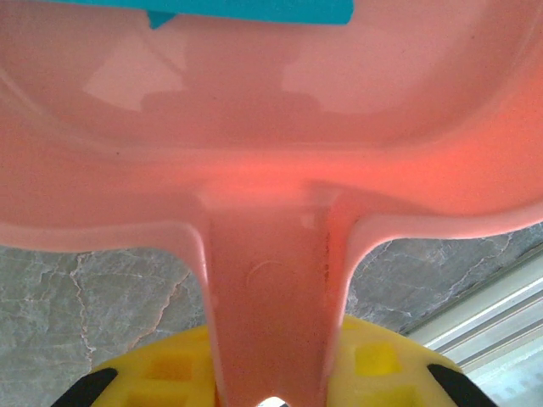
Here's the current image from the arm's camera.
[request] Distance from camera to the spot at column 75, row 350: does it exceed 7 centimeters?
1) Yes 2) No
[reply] 1
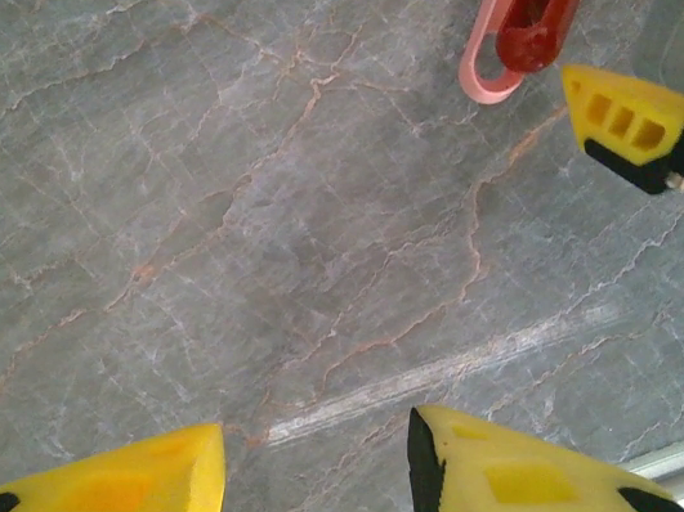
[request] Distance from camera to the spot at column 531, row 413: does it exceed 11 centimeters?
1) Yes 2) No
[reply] 1
